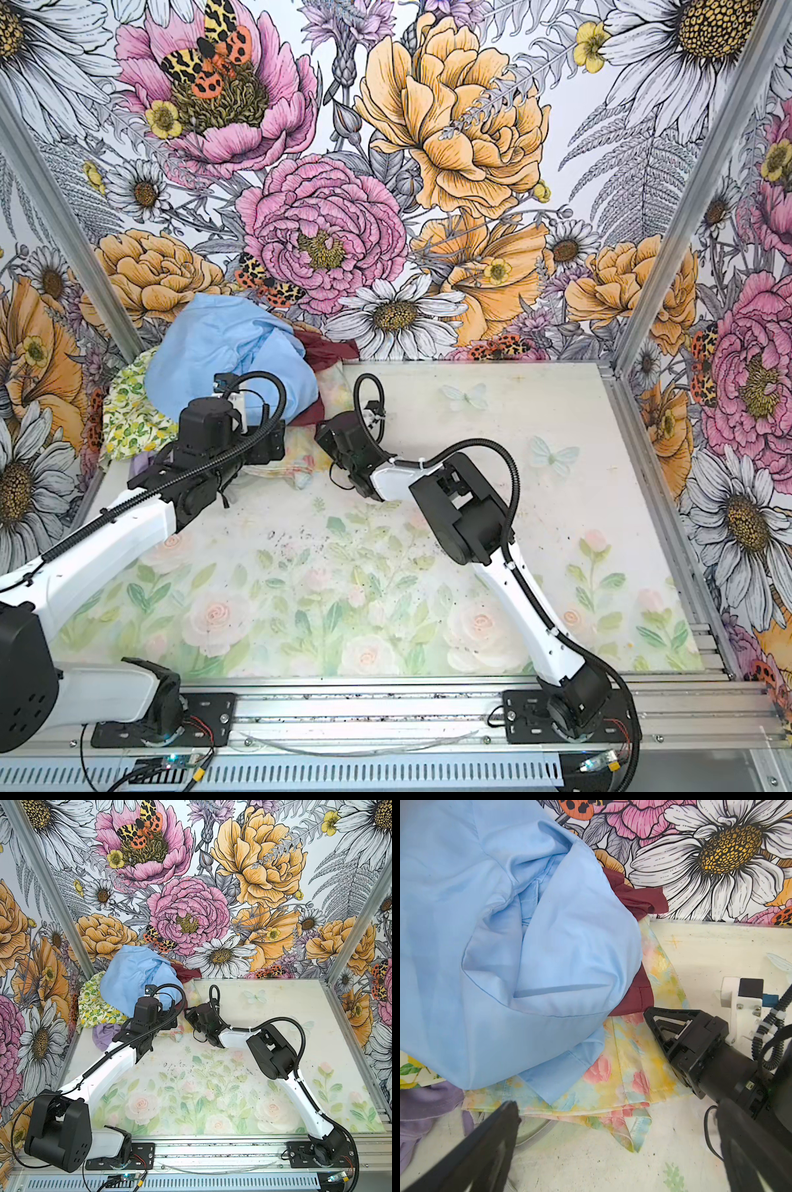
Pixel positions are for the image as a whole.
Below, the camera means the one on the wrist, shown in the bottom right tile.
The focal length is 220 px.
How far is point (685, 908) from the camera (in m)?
0.477
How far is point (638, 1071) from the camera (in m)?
0.278
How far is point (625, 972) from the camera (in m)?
0.259
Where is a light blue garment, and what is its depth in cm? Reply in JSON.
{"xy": [475, 942], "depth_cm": 18.2}
